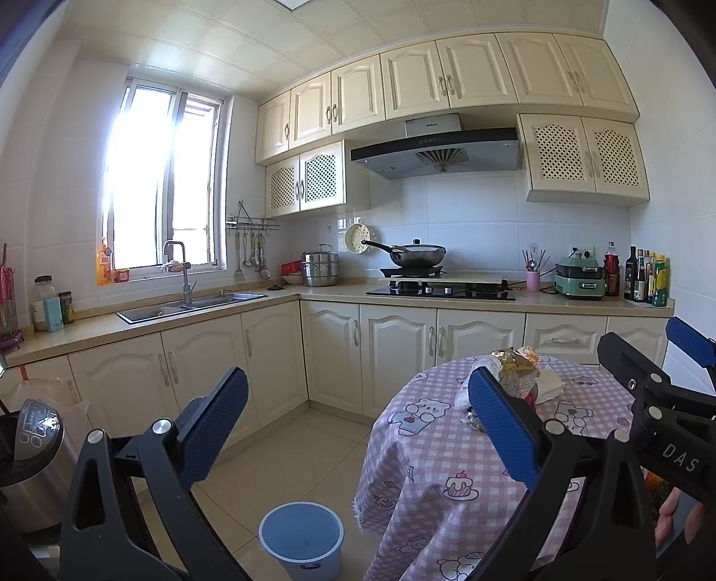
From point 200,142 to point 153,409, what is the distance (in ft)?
5.904

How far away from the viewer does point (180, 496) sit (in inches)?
1.73

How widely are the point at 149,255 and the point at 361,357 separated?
1.456 meters

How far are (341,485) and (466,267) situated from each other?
4.652ft

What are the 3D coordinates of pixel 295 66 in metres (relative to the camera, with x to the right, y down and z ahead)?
(-0.434, -1.549, 1.400)

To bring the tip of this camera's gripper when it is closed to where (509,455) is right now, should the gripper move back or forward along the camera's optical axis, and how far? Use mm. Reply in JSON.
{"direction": "back", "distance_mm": 52}

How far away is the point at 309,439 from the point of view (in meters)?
1.370

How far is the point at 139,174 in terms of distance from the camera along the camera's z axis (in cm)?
123.7

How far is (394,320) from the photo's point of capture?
1.319 m

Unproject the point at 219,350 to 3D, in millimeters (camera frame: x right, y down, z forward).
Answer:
(-631, 271, 1127)

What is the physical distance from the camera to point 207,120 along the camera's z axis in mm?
1603

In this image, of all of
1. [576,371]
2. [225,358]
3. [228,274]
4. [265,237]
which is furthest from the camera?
[265,237]

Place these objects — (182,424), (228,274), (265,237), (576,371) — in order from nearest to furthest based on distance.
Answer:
(182,424), (576,371), (228,274), (265,237)

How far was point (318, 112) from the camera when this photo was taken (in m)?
1.551

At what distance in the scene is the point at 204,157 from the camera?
1.655 metres

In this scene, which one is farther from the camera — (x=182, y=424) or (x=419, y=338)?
(x=419, y=338)

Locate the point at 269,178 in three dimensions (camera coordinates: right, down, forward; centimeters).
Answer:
(-71.0, -89.9, 200.0)

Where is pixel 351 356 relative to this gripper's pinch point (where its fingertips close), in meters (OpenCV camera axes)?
(-0.036, 0.323, 1.349)

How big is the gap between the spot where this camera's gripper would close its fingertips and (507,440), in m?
0.078

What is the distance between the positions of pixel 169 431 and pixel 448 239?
177.8cm

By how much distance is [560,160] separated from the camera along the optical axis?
3.296 feet

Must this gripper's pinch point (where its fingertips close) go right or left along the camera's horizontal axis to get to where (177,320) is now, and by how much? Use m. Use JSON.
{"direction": "left", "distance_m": 0.732}

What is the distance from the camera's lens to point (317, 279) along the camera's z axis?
1904mm

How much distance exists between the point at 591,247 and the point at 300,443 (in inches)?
80.25

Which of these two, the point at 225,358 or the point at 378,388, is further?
the point at 378,388

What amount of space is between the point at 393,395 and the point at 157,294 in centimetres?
146.2

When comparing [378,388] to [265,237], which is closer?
[378,388]
